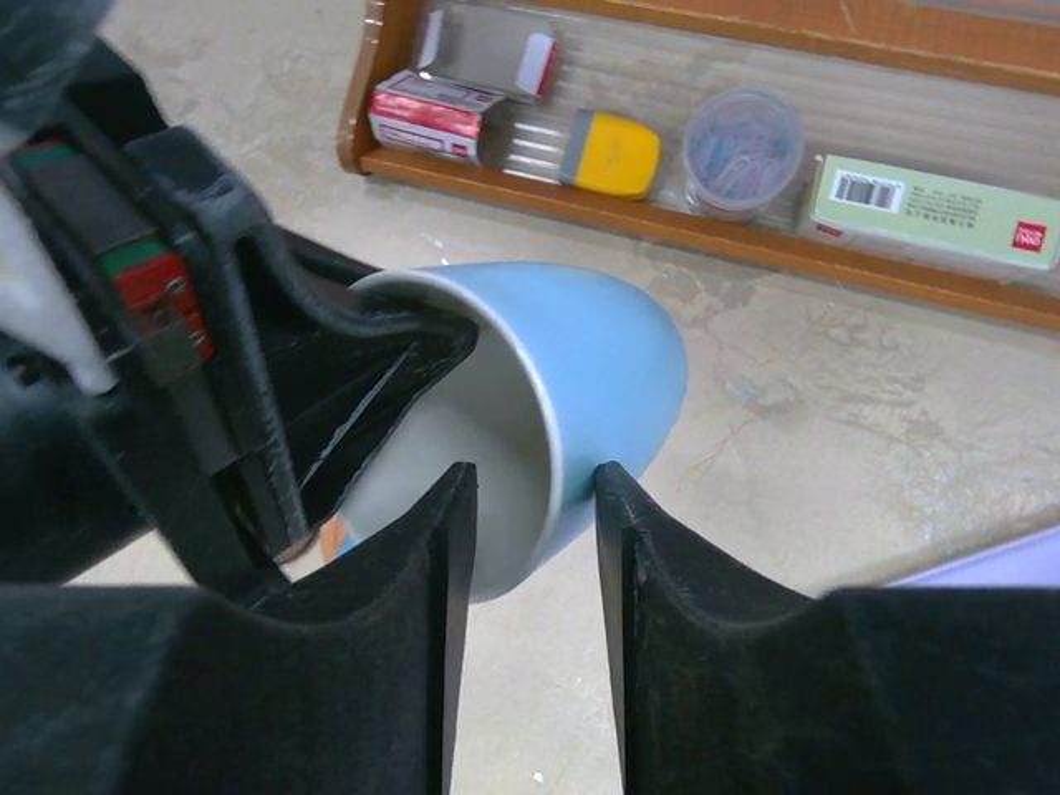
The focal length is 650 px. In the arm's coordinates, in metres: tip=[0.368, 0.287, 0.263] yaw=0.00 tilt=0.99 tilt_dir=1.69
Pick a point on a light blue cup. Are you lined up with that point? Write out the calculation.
Light blue cup: pixel (572, 381)
Going straight down, the gripper lands at: (616, 468)
Gap right in the image ≈ 0.010 m, after correcting for the viewing angle (in raw pixels, the point is left of the landing spot)
Gap up in the image ≈ 0.020 m
Image right, in the arm's axes = (cos(yaw), sin(yaw)) = (cos(0.00), sin(0.00)) = (1.000, 0.000)
Image up, in the arm's axes = (-sin(yaw), cos(yaw)) = (0.000, 1.000)
Move = gap right × image right + gap up × image up = 0.010 × (1.000, 0.000) + 0.020 × (0.000, 1.000) = (0.010, 0.020) m
Target = tip + move = (0.368, 0.287) + (0.010, 0.020) = (0.378, 0.307) m
Length of the move = √(0.010² + 0.020²) = 0.022 m
Lined up (within 0.02 m)? 0.022 ≥ 0.02, so no
